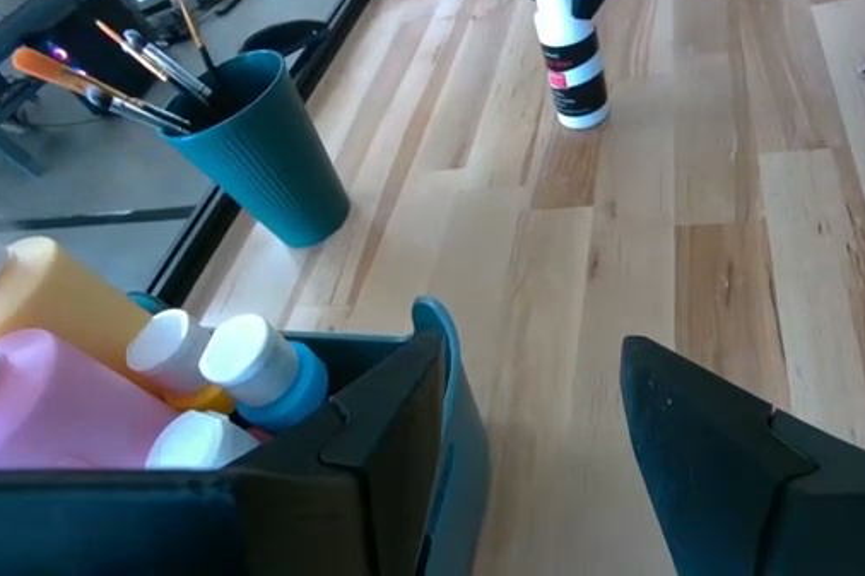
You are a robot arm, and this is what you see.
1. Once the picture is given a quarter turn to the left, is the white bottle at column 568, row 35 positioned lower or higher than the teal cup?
higher
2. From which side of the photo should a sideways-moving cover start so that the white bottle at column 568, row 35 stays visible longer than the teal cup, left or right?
left
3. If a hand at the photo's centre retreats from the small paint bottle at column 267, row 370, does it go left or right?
right
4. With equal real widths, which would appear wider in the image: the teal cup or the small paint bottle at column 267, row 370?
the small paint bottle
